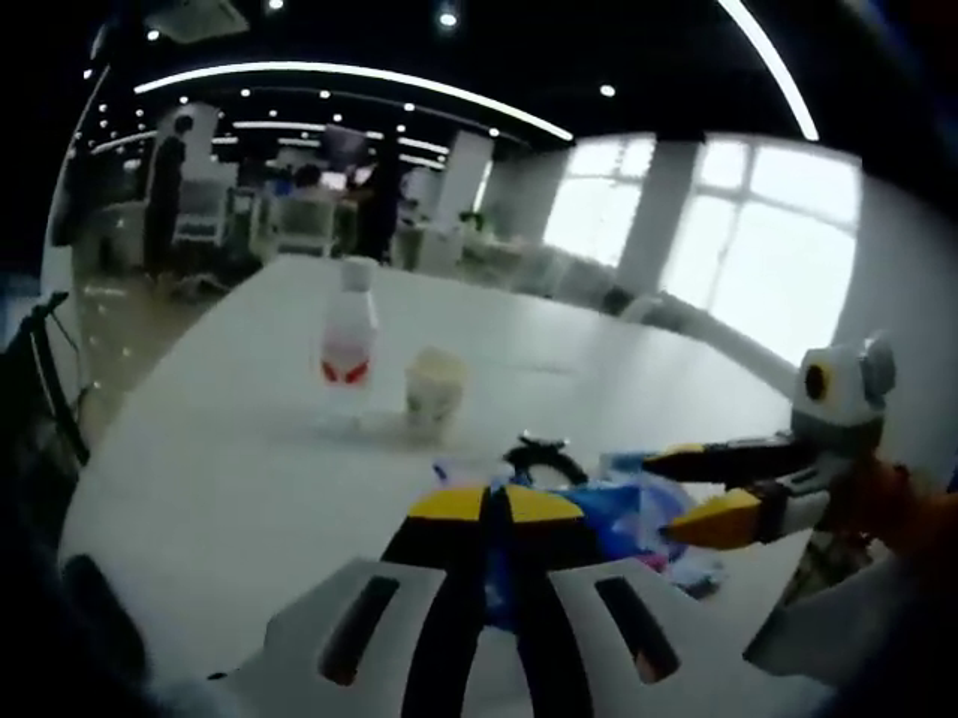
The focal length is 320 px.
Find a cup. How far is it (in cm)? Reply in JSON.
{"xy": [434, 400], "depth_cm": 30.8}
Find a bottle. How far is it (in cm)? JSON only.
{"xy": [351, 328], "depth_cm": 26.1}
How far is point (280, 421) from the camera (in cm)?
27.7
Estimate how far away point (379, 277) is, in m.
0.881
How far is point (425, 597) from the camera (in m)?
0.048
